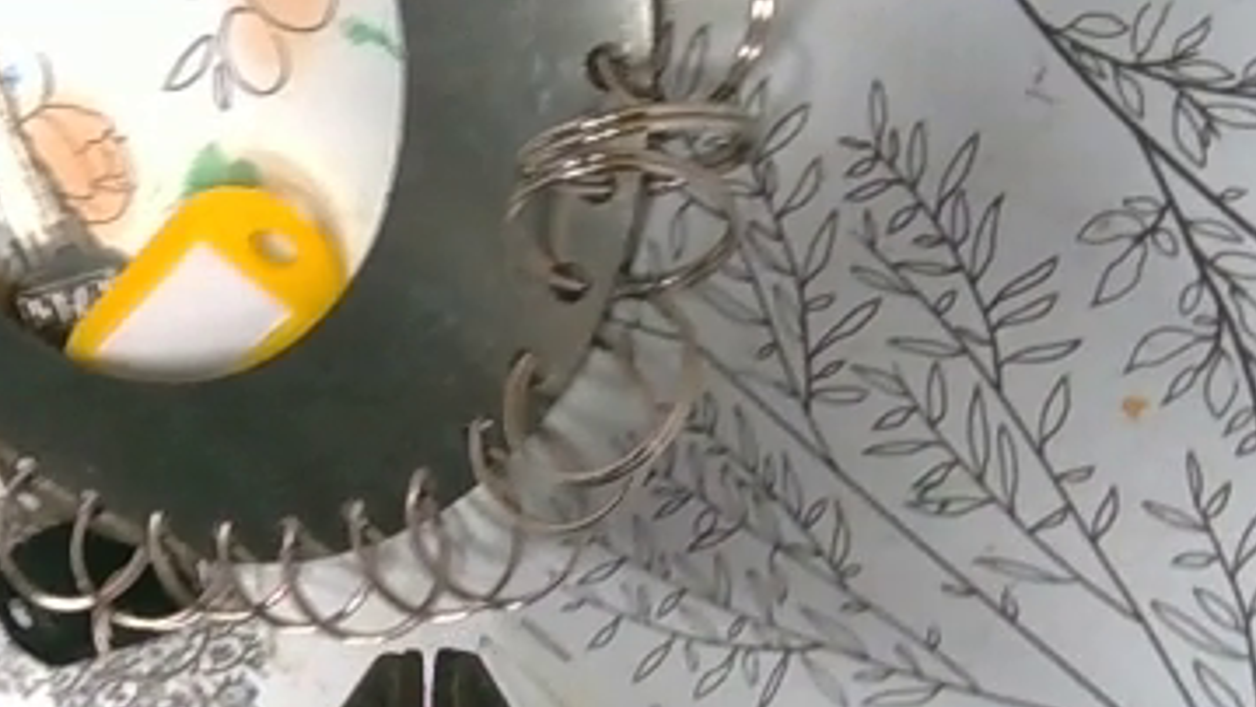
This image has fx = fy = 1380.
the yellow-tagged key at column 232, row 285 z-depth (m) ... 0.169
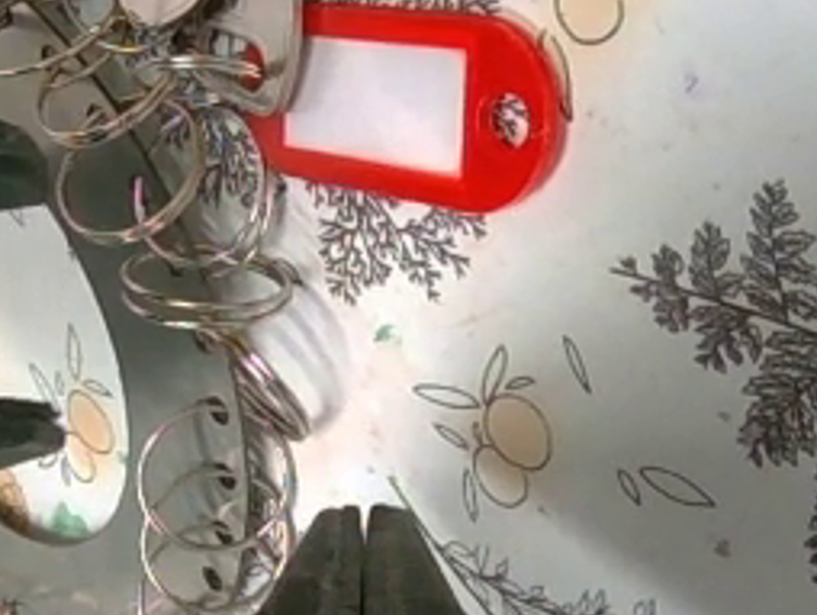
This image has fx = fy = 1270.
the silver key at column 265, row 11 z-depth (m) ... 0.159
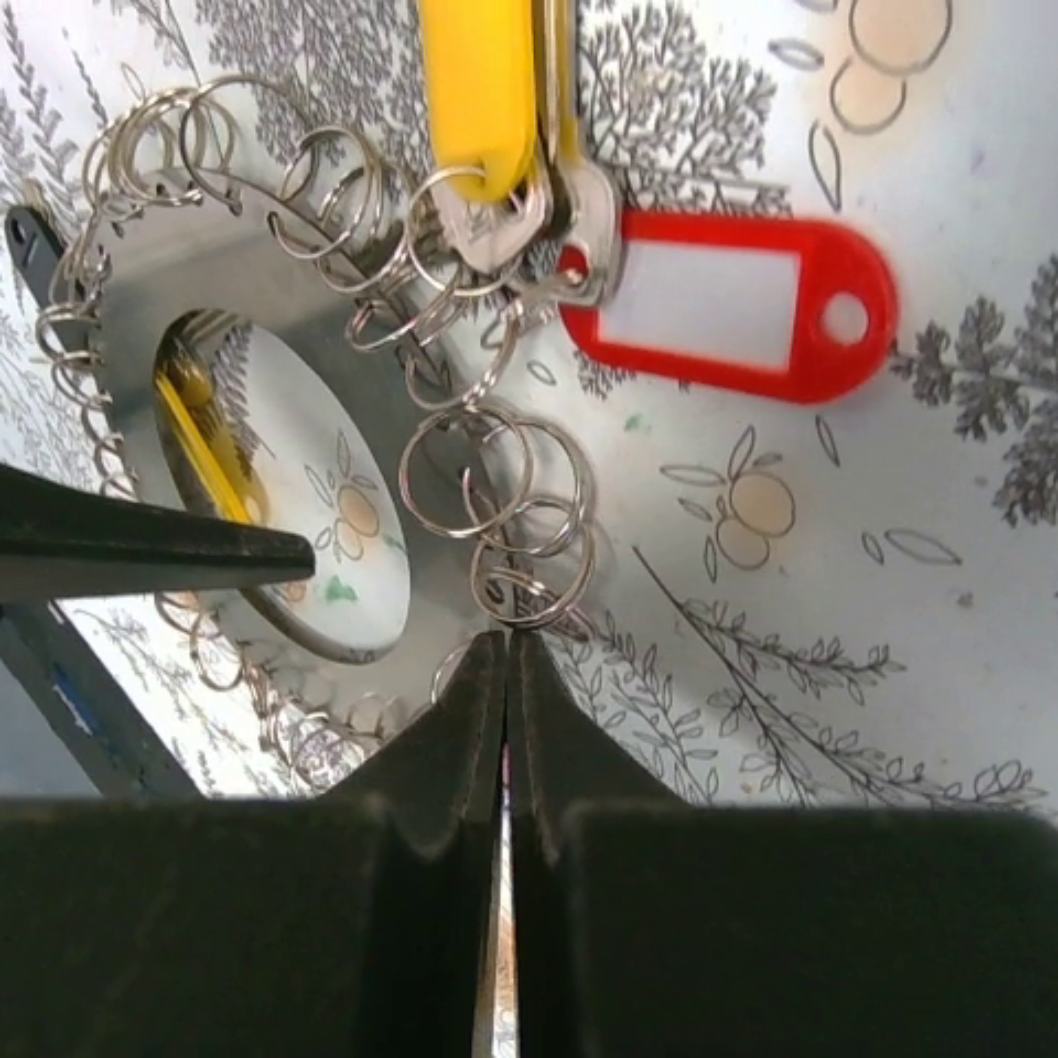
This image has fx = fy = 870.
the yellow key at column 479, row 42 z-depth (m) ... 0.114
